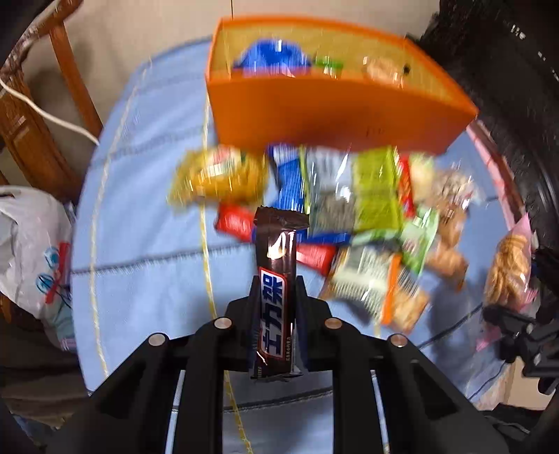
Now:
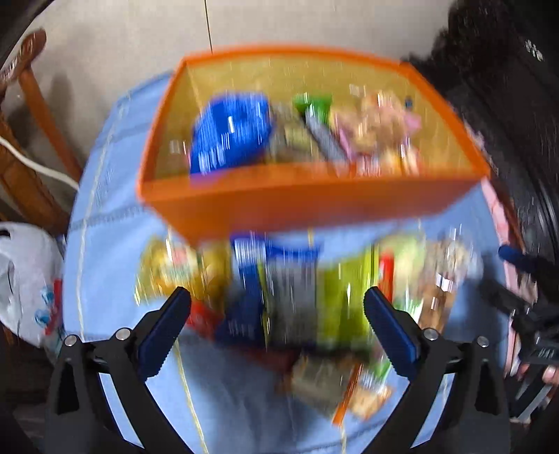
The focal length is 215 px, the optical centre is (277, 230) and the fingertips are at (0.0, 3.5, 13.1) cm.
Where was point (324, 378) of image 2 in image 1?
[367, 265]
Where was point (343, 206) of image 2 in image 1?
[365, 118]
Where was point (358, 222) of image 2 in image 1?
[373, 145]
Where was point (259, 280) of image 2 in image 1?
[300, 170]
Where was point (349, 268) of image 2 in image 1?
[377, 160]
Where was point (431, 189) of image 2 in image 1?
[431, 116]
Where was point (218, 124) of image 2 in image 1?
[265, 53]
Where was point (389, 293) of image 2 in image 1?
[410, 192]
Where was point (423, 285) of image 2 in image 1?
[436, 201]
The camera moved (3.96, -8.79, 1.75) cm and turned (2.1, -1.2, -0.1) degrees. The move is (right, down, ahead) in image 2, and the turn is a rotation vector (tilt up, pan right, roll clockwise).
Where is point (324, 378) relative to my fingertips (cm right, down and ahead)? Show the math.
In image 1: (367, 265)
Lens distortion: too large to triangulate
Estimated depth ≈ 14.9 cm
Right of the camera ≈ 4.1 cm
Down from the camera ≈ 12.6 cm
Offset = (right, down, depth) - fingertips = (4.1, 12.6, 14.9) - (0.0, 3.5, 13.1) = (4.1, 9.1, 1.8) cm
Between the fingers? no
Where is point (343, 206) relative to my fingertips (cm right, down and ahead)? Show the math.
In image 1: (365, 118)
Lens distortion: too large to triangulate
Estimated depth ≈ 17.4 cm
Right of the camera ≈ 5.6 cm
Down from the camera ≈ -2.0 cm
Offset = (right, down, depth) - fingertips = (5.6, -2.0, 17.4) - (0.0, 3.5, 13.1) = (5.6, -5.5, 4.3) cm
Between the fingers? no
